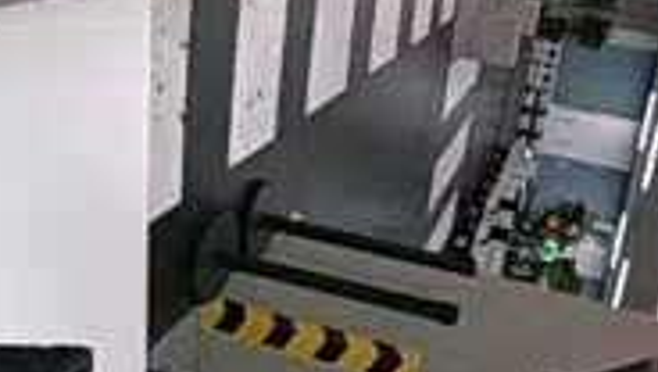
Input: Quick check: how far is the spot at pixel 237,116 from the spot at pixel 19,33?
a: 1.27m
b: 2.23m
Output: b
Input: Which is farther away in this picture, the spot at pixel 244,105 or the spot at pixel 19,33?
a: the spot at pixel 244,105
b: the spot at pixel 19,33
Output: a
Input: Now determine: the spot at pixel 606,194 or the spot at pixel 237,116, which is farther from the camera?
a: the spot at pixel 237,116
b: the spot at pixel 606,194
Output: b
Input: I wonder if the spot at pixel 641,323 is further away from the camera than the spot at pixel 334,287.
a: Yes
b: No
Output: a
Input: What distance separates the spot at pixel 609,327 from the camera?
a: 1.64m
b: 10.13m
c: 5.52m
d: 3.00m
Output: d
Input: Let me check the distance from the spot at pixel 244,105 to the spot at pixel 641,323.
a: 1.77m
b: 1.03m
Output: a
